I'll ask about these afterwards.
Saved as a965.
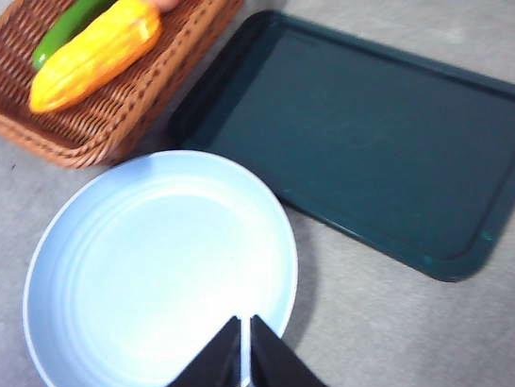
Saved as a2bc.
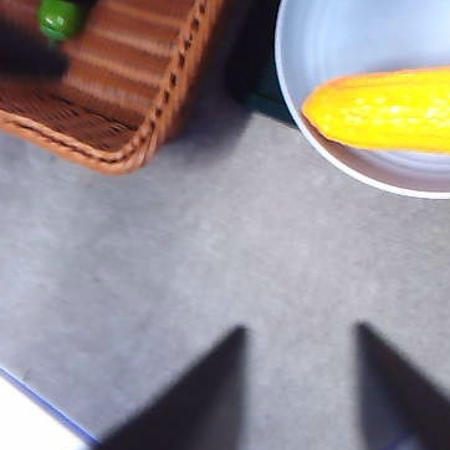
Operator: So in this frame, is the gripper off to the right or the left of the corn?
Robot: left
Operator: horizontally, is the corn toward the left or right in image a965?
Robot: left
